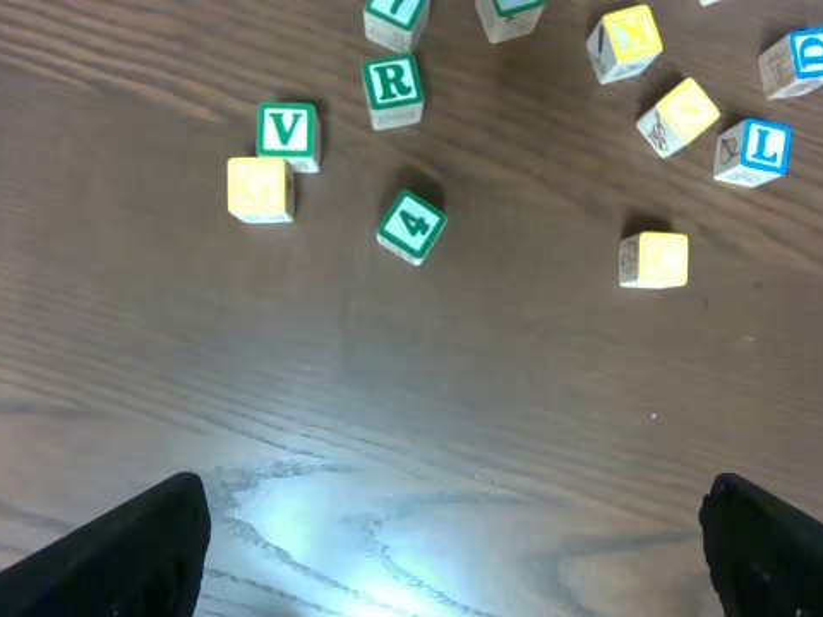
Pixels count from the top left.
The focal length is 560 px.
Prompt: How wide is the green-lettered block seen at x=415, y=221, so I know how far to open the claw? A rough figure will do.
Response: Maybe 0.03 m.

